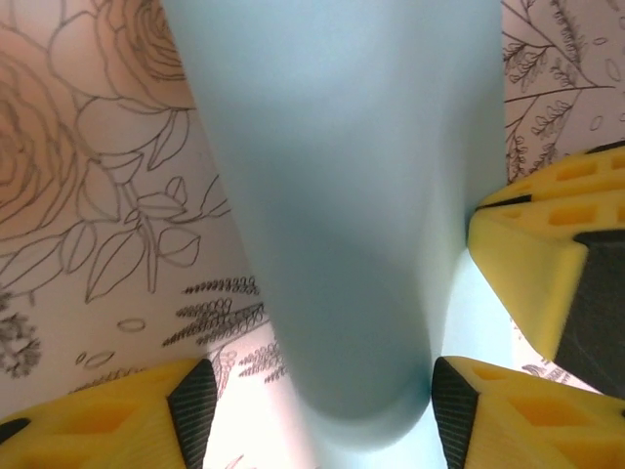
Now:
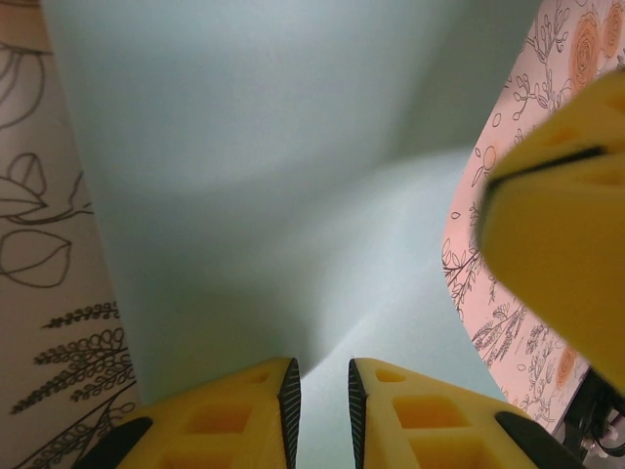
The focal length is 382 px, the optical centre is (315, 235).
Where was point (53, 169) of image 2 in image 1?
[191, 186]
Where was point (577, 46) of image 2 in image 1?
out of view
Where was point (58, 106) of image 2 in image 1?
[196, 144]
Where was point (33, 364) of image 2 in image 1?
[175, 316]
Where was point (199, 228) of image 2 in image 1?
[288, 229]
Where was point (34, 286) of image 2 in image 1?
[177, 265]
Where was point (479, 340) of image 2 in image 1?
hidden
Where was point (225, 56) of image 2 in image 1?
[312, 98]
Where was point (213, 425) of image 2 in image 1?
on the gripper
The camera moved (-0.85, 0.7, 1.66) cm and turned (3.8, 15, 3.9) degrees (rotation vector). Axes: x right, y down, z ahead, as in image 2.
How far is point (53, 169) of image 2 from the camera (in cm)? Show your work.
In image 1: (191, 186)
Lens distortion: small
With the camera's turn undone = (191, 186) rotated by (-3.8, -15, -3.9) degrees = (66, 220)
Parallax in y = 220 − 169 = 51 px
Pixels from centre = 220 − 235 = -15 px
Depth = (focal length × move down − pixels from centre × move ahead) / parallax = (382 × 0.7 − (-15) × 1.66) / 51 = (267.4 − (-24.9)) / 51 = 292.3 / 51 = 5.7 cm
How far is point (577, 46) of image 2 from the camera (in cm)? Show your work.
In image 1: out of view, so can't triangulate
Depth ≈ 17.5 cm
